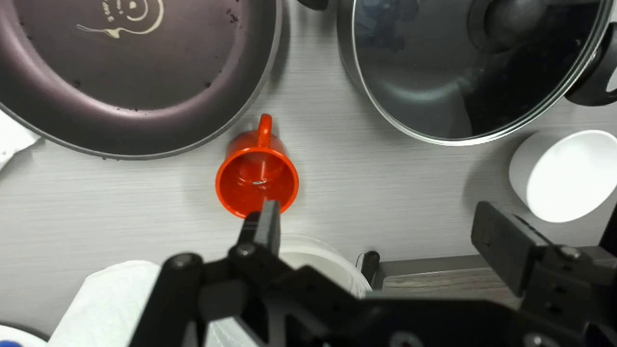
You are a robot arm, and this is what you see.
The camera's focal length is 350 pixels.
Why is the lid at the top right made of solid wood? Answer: It isn't wood; the lid is dark, see-through glass with a metal rim.
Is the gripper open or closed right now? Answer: The gripper is open, with a wide gap between its fingers.
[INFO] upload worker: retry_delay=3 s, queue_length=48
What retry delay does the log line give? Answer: The log line gives a retry delay of 3 s.
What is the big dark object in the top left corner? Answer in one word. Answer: Pan
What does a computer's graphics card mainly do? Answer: It mainly renders the images and video that are shown on the screen.
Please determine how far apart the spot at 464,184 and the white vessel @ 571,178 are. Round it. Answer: ~5 in
